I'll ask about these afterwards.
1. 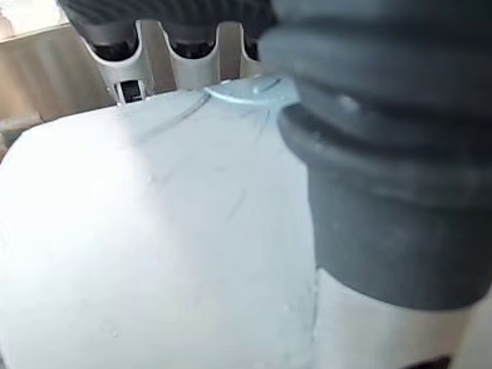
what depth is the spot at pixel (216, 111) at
9.4 cm
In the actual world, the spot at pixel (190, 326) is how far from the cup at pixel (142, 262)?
1.7 cm
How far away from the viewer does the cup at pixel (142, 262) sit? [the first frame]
8.2 cm
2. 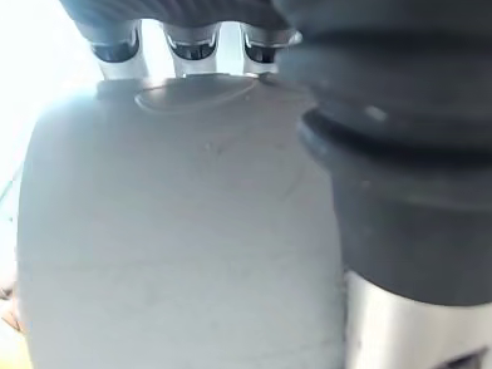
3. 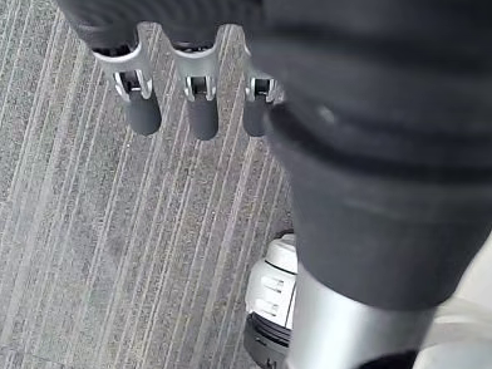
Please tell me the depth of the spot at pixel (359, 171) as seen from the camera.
7.1 cm
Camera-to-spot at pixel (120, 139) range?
62.4 cm
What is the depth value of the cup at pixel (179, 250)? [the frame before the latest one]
8.3 cm
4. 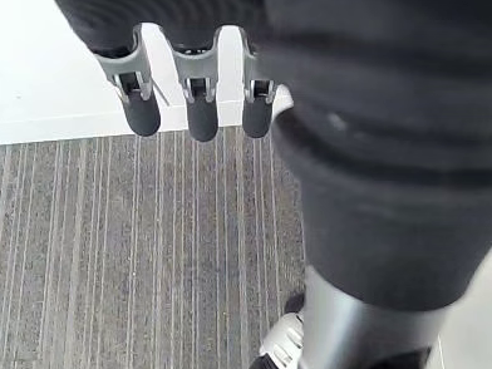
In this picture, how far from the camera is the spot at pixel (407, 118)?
6.4 cm
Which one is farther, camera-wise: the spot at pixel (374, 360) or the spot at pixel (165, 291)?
the spot at pixel (165, 291)
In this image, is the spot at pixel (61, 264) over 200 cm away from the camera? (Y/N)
N
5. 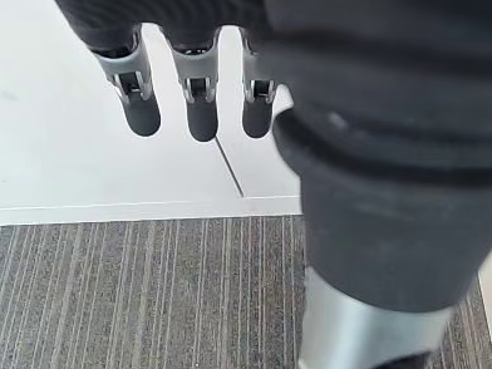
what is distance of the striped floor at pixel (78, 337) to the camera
73.0 cm
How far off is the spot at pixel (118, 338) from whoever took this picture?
71.4 cm
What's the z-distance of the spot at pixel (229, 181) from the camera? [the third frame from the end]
61.7 cm
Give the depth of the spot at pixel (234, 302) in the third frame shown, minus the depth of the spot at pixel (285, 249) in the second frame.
54.7 cm
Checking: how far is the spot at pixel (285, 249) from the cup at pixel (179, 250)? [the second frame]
2.3 cm
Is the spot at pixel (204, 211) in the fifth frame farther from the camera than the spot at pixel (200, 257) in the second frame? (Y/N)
Y
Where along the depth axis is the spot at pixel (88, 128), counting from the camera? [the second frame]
9.2 cm
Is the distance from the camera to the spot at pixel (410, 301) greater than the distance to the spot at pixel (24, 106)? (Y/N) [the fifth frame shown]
N
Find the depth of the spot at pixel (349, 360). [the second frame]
7.8 cm
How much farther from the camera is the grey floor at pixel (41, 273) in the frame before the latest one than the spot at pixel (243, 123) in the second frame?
63.0 cm
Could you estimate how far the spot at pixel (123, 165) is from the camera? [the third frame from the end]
62.5 cm
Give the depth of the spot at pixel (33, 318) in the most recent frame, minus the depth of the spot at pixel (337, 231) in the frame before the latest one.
68.2 cm
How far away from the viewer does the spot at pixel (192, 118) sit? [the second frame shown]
9.1 cm
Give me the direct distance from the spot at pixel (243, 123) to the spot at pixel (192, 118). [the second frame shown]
1.3 cm
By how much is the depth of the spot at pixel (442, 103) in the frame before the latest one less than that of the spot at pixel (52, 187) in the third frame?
57.1 cm
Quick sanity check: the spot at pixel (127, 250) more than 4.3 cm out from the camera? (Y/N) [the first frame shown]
Y
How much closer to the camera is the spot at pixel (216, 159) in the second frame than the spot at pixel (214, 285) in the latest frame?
62.6 cm
